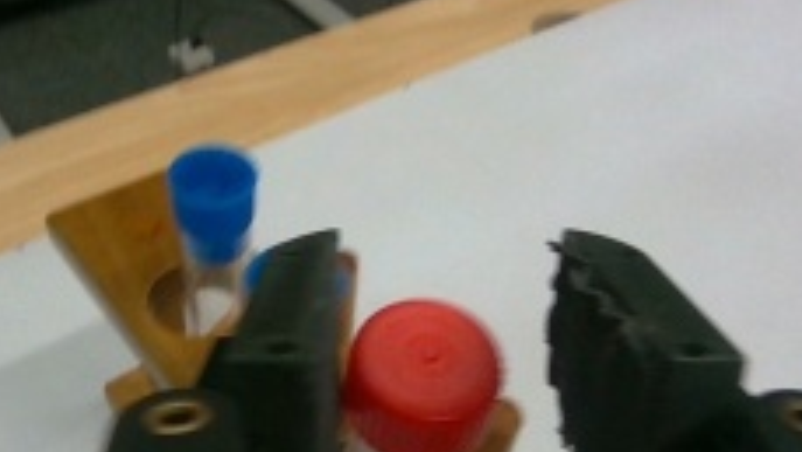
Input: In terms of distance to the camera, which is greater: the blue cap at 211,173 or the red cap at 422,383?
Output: The blue cap.
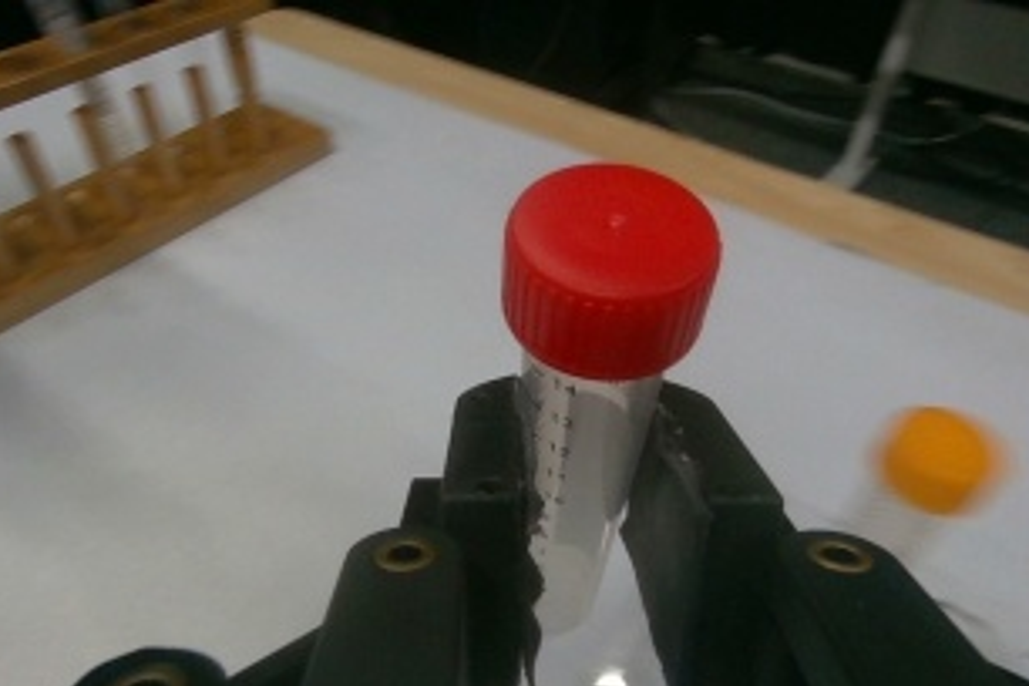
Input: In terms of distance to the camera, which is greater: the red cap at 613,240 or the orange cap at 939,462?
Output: The orange cap.
